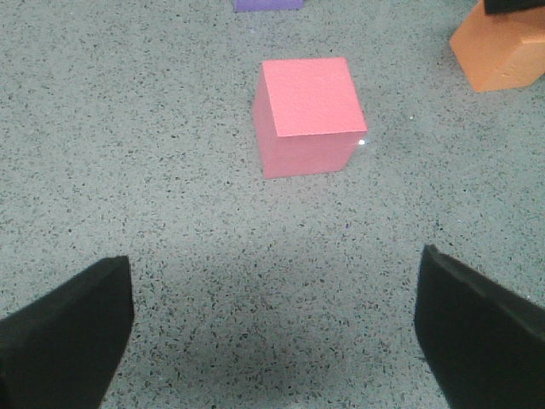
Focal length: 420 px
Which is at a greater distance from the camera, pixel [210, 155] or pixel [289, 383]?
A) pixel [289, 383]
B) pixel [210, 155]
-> B)
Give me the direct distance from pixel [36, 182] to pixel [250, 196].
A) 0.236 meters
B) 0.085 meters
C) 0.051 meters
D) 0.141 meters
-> D)
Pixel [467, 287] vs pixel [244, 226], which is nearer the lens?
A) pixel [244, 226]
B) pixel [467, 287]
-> B)
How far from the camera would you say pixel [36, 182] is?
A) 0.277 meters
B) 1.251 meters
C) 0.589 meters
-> A)
